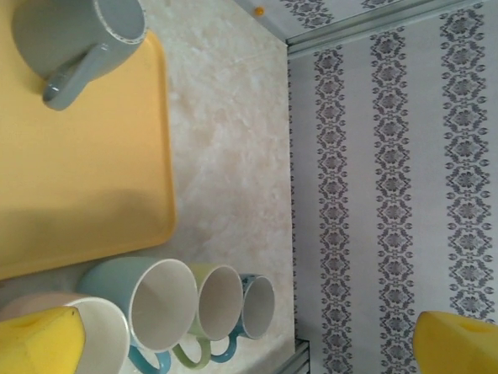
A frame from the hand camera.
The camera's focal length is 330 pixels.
Is the yellow tray at x=78, y=178 closer to the right or left edge of the photo?
left
If the yellow tray at x=78, y=178 slid sideways at a constant speed, which way, left or right, would get it out of the photo later?
right
Moving the mug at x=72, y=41 which way, left or right, would make it less off-centre in the picture?
right
From the camera's view, which way, left or right, would the mug need to slide to meet the gripper?
right
